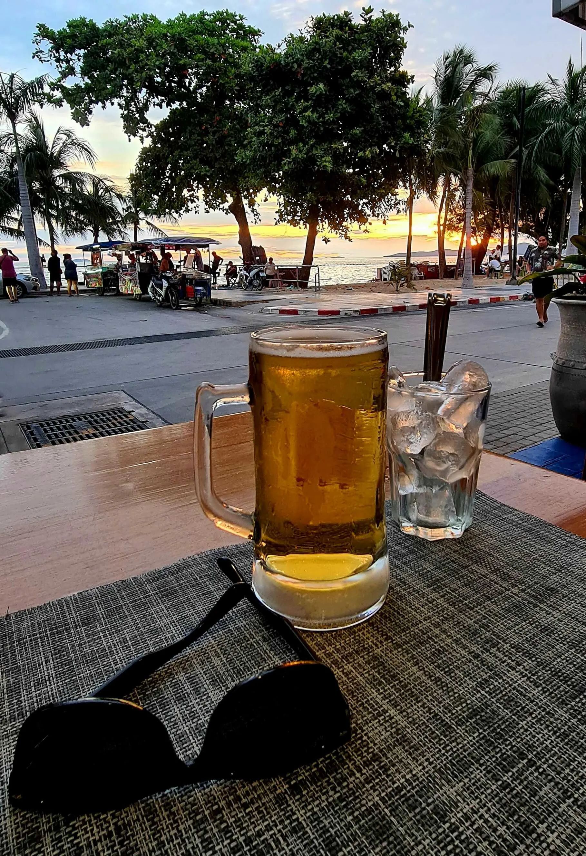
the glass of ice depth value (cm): 42.9
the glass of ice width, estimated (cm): 5.9
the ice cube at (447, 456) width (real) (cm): 3.0
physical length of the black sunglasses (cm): 12.6
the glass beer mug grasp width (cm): 9.5
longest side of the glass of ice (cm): 11.2
